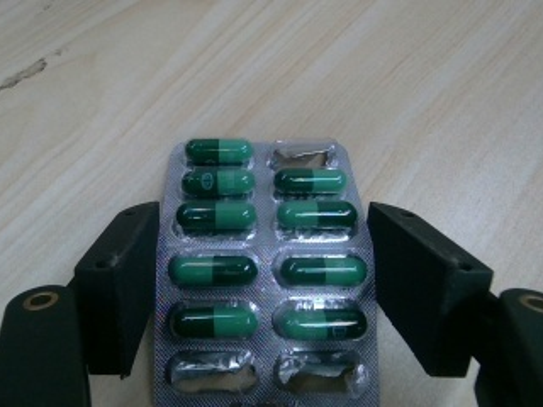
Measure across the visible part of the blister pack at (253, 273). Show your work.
Actual size ≈ 5.1 cm
Edge pixels: (156, 273), (374, 273)
Size in pixels = 374 - 156 = 218 px
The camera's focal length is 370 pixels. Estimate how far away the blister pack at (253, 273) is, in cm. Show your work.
Depth = focal length * actual size / size in pixels = 370 * 5.1 / 218 = 8.7 cm
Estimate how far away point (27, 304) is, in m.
0.064
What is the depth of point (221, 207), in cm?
8.8
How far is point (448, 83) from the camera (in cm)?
13.7
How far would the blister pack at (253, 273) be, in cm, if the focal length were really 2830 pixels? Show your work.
Depth = focal length * actual size / size in pixels = 2830 * 5.1 / 218 = 66.2 cm
